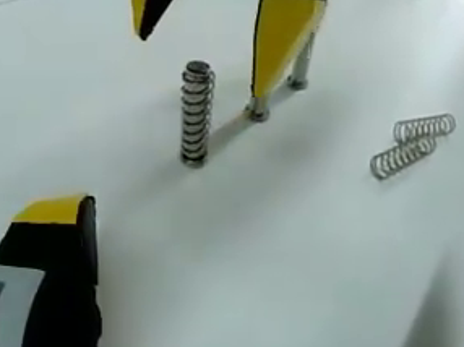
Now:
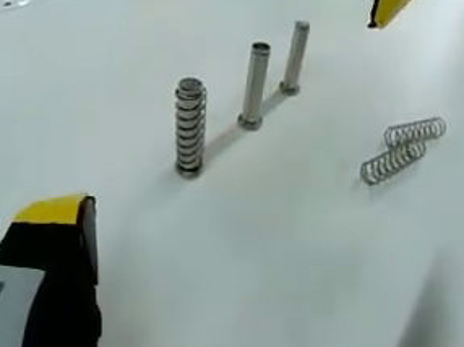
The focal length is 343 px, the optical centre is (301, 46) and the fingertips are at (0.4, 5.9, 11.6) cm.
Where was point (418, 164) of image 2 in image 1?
[427, 160]
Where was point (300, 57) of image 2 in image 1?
[308, 54]
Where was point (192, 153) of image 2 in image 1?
[197, 140]
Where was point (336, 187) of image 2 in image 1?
[344, 181]
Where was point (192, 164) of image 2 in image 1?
[197, 153]
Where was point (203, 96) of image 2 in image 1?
[210, 79]
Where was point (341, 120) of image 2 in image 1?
[350, 115]
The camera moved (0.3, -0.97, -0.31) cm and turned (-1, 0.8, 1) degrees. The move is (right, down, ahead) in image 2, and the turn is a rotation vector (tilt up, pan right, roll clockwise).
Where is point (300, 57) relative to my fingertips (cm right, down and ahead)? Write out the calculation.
Same point in image 1: (308, 54)
Lens distortion: small
Corrected for the turn = (308, 54) rotated by (1, -0.8, -1) degrees = (303, 48)
Disparity in y = 48 − 57 = -9 px, too small to triangulate
Depth by eye ≈ 26.0 cm
Right of the camera = (x − centre x) × depth ÷ focal length = (300 − 301) × 26.0 ÷ 343 = -0.1 cm
Down from the camera = (y − centre y) × depth ÷ focal length = (57 − 46) × 26.0 ÷ 343 = 0.8 cm
Offset = (right, down, depth) − fingertips = (-0.1, 0.8, 26.0) − (0.4, 5.9, 11.6) = (-0.5, -5.1, 14.4) cm
If I closed now, would that point be between the fingertips? no
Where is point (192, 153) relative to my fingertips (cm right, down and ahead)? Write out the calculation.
Same point in image 1: (197, 140)
Lens distortion: too large to triangulate
Depth by eye ≈ 16.5 cm
Right of the camera ≈ -5.7 cm
Down from the camera ≈ 5.5 cm
Offset = (right, down, depth) − fingertips = (-5.7, 5.5, 16.5) − (0.4, 5.9, 11.6) = (-6.1, -0.4, 4.9) cm
If I closed now, would that point be between the fingertips? no
